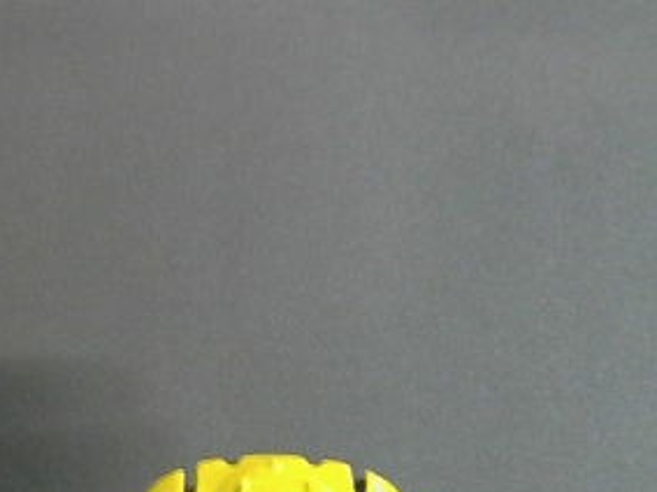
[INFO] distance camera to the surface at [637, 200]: 27.9 cm
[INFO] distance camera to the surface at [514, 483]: 27.0 cm
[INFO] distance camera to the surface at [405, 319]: 26.8 cm
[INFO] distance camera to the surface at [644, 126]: 28.1 cm
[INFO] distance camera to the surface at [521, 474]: 27.0 cm
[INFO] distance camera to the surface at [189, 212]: 26.1 cm
